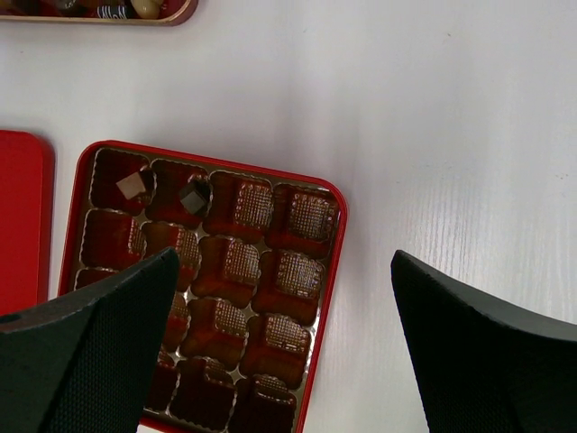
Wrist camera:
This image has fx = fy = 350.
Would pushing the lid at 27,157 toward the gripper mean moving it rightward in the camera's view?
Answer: yes
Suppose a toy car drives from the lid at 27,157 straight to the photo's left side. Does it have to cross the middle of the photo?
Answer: no
